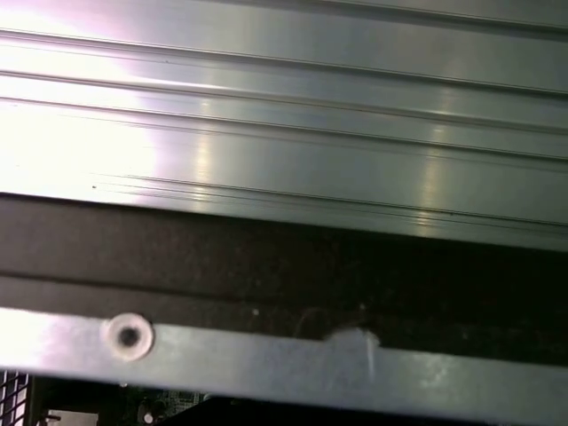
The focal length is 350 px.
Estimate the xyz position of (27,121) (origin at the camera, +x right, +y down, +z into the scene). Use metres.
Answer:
(-0.150, -0.057, 0.204)

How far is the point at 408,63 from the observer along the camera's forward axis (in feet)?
0.65

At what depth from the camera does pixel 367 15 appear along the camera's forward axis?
0.645 feet

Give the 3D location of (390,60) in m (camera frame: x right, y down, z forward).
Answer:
(0.062, -0.090, 0.199)

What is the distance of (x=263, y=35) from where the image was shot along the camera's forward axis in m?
0.20

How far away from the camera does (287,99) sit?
0.664 ft

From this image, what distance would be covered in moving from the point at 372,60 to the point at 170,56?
11.6cm

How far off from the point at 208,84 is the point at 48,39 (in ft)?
0.32

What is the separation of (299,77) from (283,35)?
0.03 metres

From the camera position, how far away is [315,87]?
20.1 cm

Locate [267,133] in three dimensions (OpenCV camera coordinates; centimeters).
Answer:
(-0.9, -4.9, 20.3)

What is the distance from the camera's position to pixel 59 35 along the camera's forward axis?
202 mm

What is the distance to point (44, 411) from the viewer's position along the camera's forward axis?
15.3cm

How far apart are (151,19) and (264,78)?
73mm

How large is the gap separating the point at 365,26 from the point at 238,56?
0.07 meters

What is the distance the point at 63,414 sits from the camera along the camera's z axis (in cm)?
15.3

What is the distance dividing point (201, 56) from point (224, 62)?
0.01 meters

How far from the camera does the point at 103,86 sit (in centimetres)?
20.4
